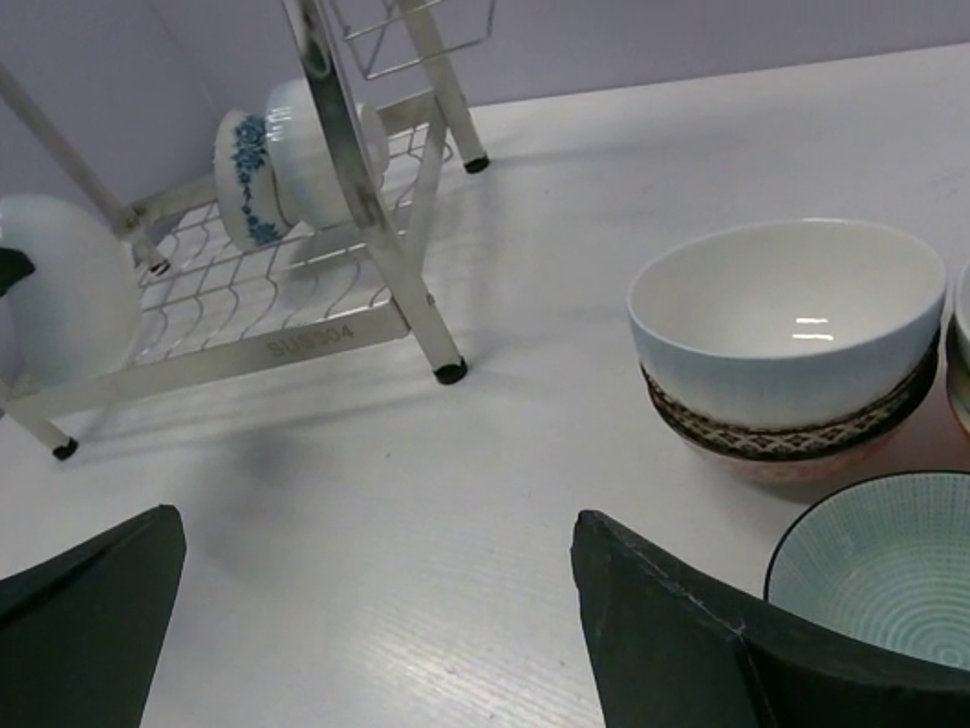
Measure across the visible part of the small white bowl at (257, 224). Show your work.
Real span ≈ 10.6 cm
Edges: (227, 115), (264, 245)
Span in the image = √((264 − 227)² + (245 − 115)²) = 135 px
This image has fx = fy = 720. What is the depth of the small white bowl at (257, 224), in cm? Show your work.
Depth = focal length × real span / span in the image = 720 × 10.6 / 135 = 56.5 cm
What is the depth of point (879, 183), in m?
0.437
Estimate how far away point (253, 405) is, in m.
0.574
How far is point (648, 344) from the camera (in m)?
0.297
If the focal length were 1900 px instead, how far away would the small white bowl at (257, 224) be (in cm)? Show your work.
Depth = focal length × real span / span in the image = 1900 × 10.6 / 135 = 149.2 cm
